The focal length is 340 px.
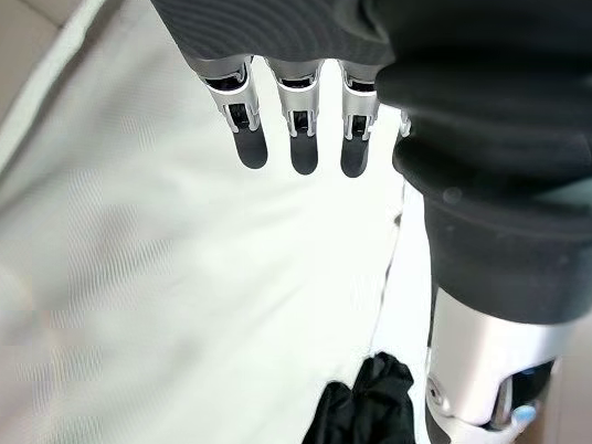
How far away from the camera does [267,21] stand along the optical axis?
0.251 feet

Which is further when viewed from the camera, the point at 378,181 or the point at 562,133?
the point at 378,181

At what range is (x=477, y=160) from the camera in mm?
60

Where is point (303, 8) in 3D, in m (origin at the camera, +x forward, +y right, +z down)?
(0.070, 0.002, -0.041)

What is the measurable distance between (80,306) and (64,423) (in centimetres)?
8.0

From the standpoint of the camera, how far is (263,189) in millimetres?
336

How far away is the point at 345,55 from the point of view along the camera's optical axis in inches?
3.13

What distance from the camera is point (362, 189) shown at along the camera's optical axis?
1.543ft

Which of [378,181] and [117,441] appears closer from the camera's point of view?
[117,441]

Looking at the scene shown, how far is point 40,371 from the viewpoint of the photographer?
10.24 inches

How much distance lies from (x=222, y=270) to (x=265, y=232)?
56 mm

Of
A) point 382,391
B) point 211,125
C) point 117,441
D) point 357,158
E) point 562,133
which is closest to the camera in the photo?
point 562,133

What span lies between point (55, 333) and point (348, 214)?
313mm

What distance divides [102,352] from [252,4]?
10.68 inches

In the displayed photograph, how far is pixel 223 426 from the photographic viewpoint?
1.017ft

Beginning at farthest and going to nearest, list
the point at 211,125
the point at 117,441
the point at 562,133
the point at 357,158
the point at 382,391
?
the point at 382,391
the point at 211,125
the point at 117,441
the point at 357,158
the point at 562,133

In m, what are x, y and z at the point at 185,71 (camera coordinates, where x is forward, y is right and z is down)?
(0.332, -0.098, -0.135)

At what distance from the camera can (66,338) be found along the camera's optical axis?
0.875 ft

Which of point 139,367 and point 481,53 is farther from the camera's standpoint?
point 139,367

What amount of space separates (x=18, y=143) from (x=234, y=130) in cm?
28.8

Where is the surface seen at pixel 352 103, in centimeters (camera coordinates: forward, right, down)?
(15.1, 2.5, -5.1)

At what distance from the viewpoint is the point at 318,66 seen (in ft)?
0.447

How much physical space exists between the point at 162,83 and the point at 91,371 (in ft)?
0.799
